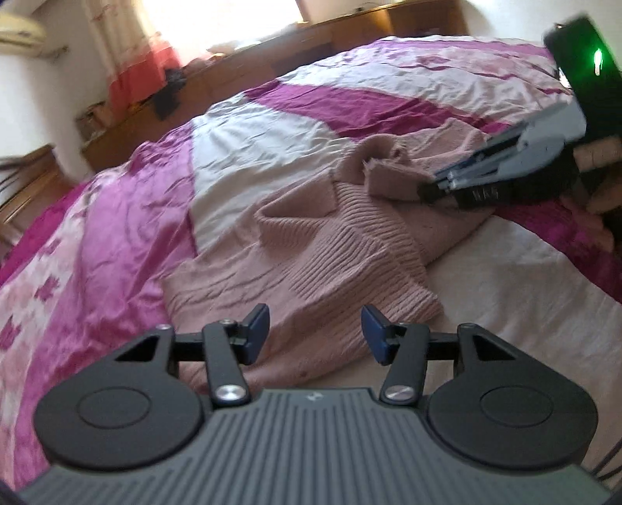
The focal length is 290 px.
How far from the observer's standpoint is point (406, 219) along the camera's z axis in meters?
0.24

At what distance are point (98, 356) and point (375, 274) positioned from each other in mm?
350

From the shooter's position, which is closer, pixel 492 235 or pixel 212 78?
pixel 492 235

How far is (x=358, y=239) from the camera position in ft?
0.74

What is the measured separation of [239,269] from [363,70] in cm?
81.8

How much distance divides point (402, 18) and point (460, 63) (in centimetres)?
179.7

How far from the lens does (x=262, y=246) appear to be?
0.30 m

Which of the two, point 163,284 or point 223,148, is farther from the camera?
point 223,148

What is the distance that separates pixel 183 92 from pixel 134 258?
2008mm

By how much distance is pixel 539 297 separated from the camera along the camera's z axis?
15.6 centimetres

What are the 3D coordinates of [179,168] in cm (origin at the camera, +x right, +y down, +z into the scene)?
(-36.8, -19.5, 70.7)

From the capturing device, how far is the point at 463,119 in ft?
1.30

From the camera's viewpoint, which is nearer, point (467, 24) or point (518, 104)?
point (518, 104)

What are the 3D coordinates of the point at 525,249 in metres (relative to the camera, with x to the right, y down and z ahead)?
(0.167, 0.008, 0.185)

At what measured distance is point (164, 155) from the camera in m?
0.94

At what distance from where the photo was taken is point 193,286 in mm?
302

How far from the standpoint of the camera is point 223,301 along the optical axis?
0.26 m
